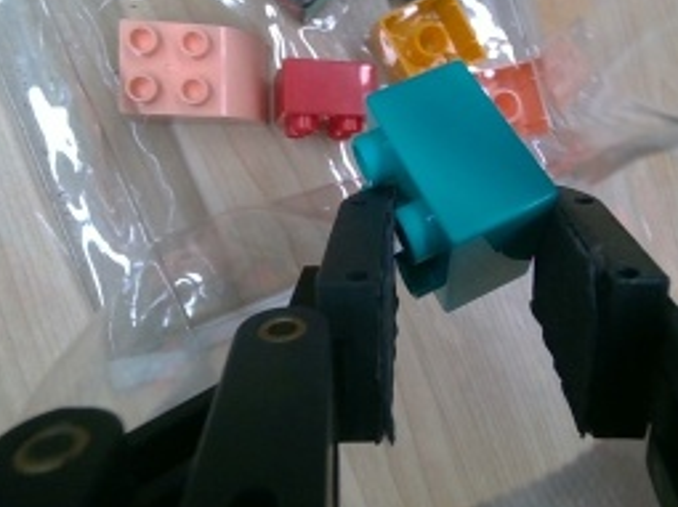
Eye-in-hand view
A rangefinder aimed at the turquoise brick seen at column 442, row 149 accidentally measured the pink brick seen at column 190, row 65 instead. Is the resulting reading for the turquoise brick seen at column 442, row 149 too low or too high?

Too high.

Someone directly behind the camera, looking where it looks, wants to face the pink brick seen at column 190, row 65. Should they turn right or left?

Left.

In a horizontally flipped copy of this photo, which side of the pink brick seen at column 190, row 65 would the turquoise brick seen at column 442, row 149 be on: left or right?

Left.

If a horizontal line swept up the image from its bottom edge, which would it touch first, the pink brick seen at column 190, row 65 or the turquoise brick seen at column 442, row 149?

The turquoise brick.

